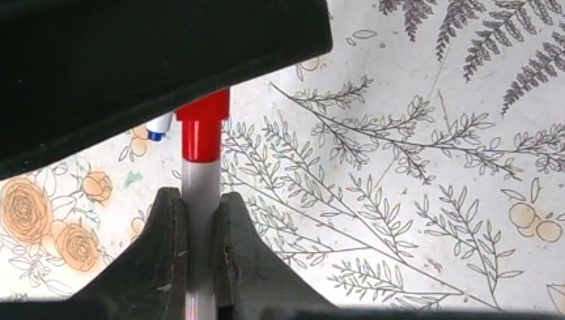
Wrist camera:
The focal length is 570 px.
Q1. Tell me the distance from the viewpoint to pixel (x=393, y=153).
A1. Roughly 23.9 cm.

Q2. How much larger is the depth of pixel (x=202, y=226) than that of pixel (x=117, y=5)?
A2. Pixel (x=202, y=226) sits 2.2 cm further back.

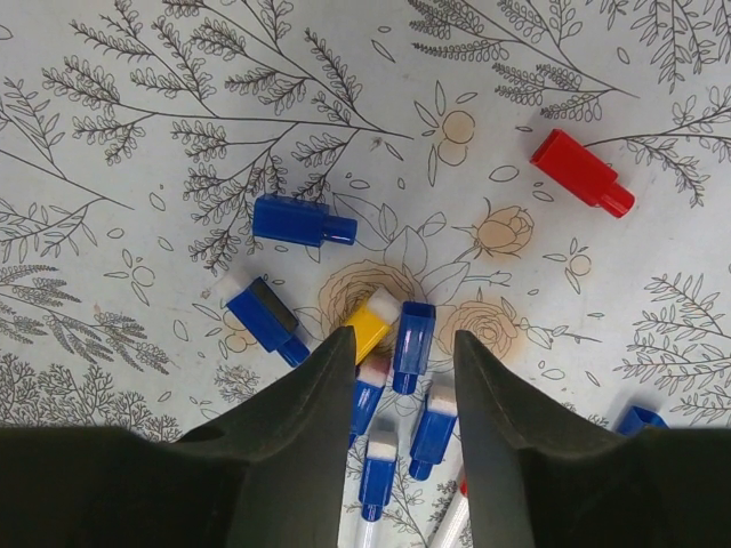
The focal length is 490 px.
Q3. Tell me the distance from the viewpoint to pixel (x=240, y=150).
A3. Roughly 16.9 cm.

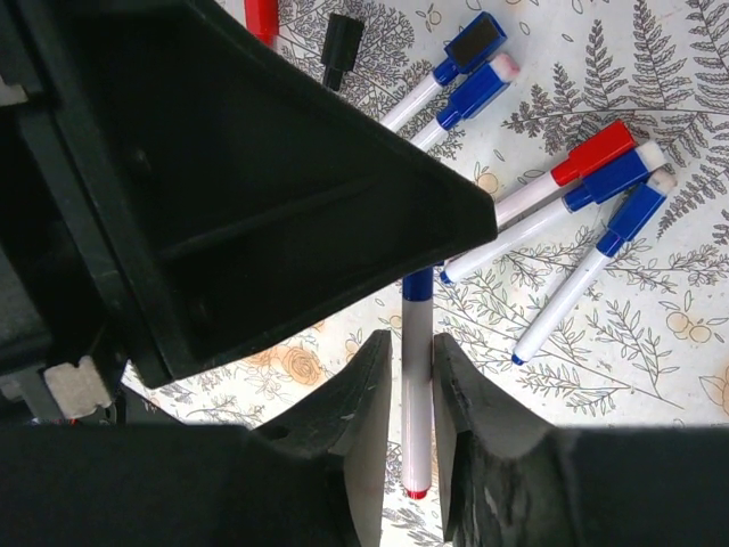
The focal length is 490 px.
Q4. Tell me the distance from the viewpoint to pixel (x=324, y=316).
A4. Roughly 10.8 cm.

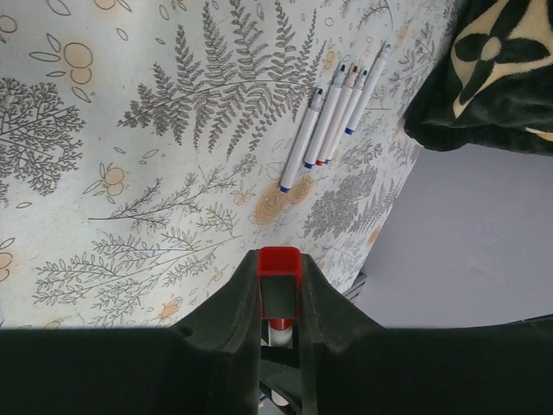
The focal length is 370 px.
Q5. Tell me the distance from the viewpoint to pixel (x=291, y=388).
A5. Roughly 14.6 cm.

